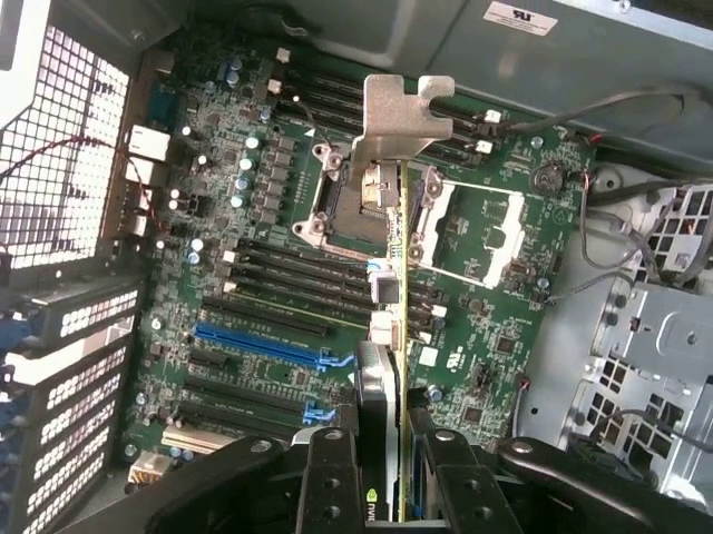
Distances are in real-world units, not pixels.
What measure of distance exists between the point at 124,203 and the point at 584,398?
0.37 metres

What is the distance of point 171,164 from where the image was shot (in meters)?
0.29

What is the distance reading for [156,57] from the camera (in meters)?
0.27

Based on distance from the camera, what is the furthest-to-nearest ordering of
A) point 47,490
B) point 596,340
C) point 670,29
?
point 596,340 > point 47,490 > point 670,29

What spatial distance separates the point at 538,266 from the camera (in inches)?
12.54

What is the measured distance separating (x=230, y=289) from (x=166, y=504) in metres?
0.22

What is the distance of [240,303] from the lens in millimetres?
314

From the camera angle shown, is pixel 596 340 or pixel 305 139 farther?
pixel 596 340

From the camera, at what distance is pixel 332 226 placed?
30.8cm

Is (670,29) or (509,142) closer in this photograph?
(670,29)

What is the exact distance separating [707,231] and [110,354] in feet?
1.20

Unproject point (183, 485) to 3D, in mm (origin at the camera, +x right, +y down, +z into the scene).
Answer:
(-33, 41, 85)

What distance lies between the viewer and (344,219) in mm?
308

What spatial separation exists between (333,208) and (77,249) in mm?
159

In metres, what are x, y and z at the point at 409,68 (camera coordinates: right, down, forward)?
(0.036, -0.135, 0.288)

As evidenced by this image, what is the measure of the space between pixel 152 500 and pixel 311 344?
240 millimetres

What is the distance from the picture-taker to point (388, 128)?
122mm

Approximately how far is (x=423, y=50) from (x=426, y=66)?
2.1cm

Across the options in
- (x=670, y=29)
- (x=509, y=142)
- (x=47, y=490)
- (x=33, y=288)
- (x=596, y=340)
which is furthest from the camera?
(x=596, y=340)

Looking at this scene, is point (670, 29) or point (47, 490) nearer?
point (670, 29)

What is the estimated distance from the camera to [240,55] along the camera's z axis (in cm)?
29.5

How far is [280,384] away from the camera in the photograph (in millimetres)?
324

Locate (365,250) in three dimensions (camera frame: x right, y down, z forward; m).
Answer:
(0.008, -0.015, 0.313)
